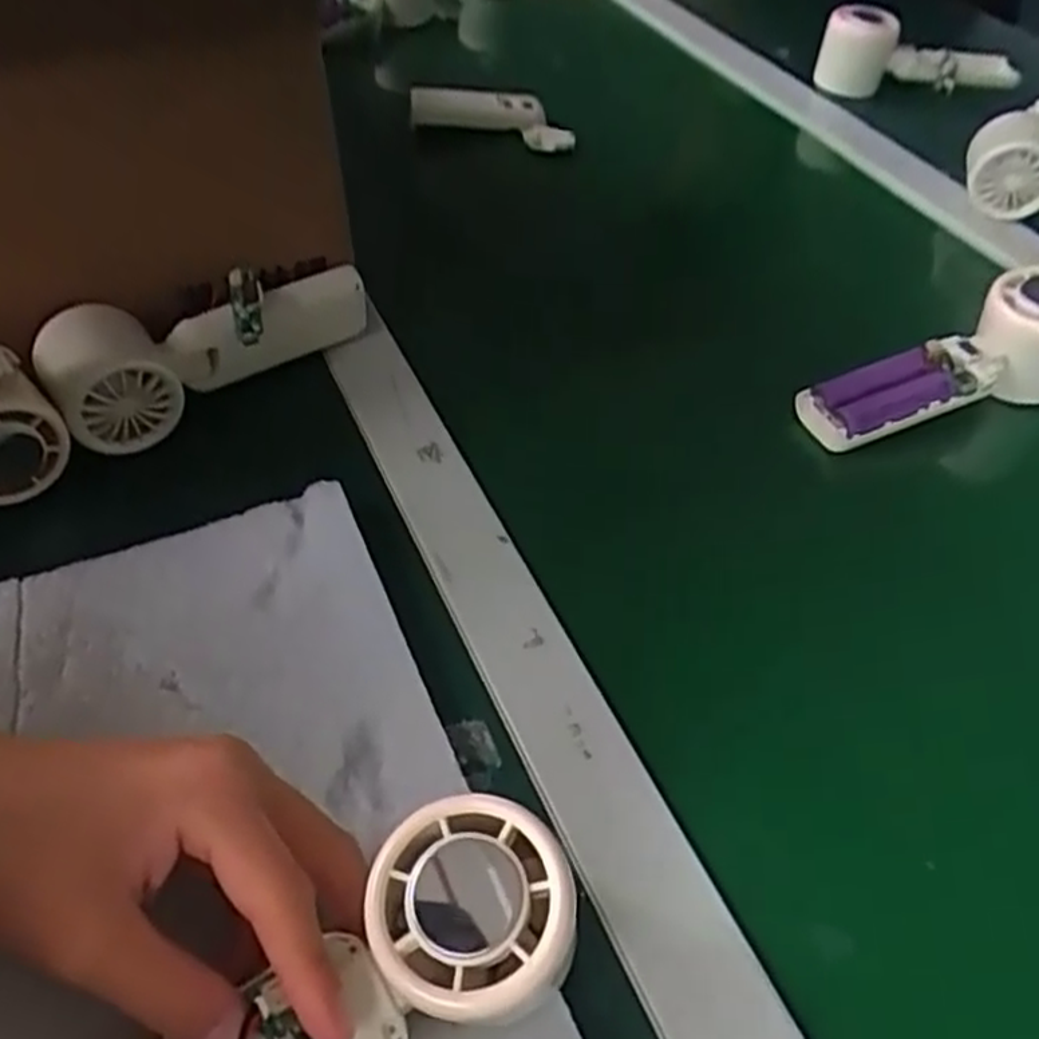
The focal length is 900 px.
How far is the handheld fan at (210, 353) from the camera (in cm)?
46.5
